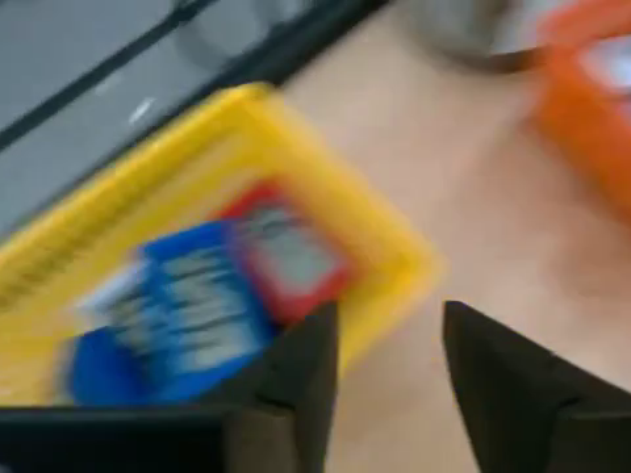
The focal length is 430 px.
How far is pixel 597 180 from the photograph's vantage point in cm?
20.6

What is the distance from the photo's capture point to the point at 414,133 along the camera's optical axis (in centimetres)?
22.9

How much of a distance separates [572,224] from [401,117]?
0.344 feet

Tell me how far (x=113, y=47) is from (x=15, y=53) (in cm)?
26.4

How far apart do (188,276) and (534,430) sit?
117 mm

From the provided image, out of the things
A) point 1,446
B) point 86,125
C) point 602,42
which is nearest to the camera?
point 1,446

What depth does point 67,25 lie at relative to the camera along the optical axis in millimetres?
1187

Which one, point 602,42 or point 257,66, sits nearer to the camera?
point 602,42

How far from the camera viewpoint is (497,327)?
85mm

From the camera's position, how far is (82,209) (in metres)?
0.157

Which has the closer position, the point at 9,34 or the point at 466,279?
the point at 466,279

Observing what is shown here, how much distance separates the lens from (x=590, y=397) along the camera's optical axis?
0.057 m

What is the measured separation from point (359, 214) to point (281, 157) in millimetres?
48

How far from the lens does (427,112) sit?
0.234 metres

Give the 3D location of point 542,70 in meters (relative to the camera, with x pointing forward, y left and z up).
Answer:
(0.197, -0.110, 0.081)

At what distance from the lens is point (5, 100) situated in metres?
1.111

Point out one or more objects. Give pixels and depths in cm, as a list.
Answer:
- blue block (196, 315): 14.2 cm
- red block (284, 254): 16.9 cm

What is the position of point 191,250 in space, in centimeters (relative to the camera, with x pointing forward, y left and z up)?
(15.3, 4.3, -0.5)
